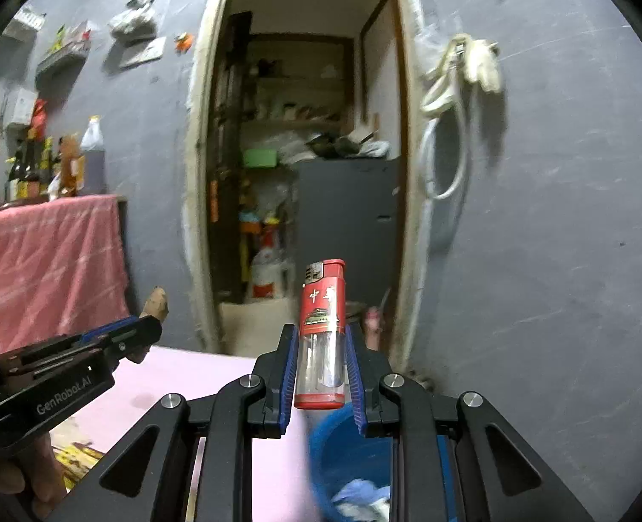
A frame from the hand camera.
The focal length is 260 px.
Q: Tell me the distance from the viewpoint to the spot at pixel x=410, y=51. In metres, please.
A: 0.655 m
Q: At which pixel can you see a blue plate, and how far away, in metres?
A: blue plate not found
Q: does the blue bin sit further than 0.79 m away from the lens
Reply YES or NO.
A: NO
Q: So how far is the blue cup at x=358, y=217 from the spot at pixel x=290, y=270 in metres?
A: blue cup not visible
